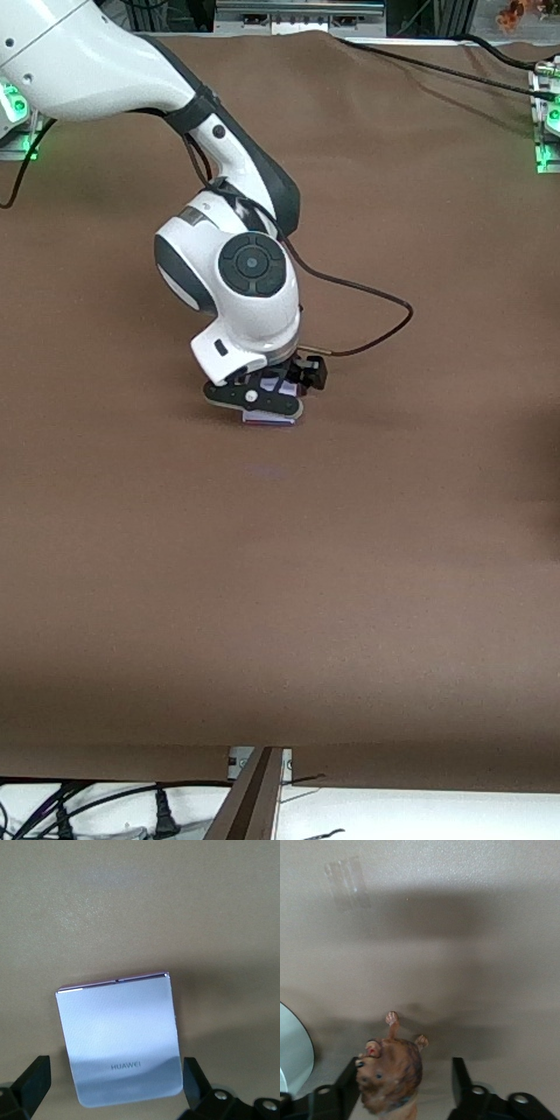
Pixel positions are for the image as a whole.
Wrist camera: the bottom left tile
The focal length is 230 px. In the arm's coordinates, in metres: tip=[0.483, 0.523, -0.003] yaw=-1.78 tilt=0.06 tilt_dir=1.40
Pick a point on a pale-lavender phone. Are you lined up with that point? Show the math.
Pale-lavender phone: at (119, 1032)
Where the gripper would land: (119, 1062)
Offset right in the image ≈ 0.003 m
Offset up in the image ≈ 0.030 m
Image right, in the arm's axes = (cos(yaw), sin(yaw)) = (cos(-1.78), sin(-1.78)) = (-0.208, -0.978)
Image up, in the arm's axes = (-sin(yaw), cos(yaw)) = (0.978, -0.208)
Move = offset right · image right + offset up · image up = 0.003 · (-0.208, -0.978) + 0.030 · (0.978, -0.208) = (0.029, -0.009) m
Target = tip + move = (0.483, 0.523) + (0.029, -0.009) = (0.512, 0.514) m
Distance to move = √(0.029² + (-0.009)²) = 0.030 m
Lined up (within 0.02 m)? 0.030 ≥ 0.02, so no
